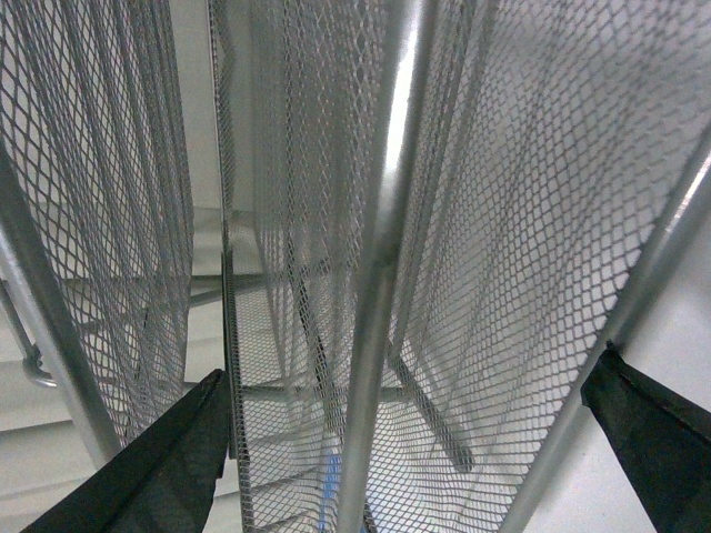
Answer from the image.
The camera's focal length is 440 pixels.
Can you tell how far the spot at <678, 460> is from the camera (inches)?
approx. 3.0 inches

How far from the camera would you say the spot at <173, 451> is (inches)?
approx. 2.9 inches

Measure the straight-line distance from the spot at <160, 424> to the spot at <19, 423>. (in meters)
approx. 0.496 meters

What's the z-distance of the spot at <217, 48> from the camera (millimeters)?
approx. 325 millimeters

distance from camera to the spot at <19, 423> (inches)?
approx. 17.6 inches

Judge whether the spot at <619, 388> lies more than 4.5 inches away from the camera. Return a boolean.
false

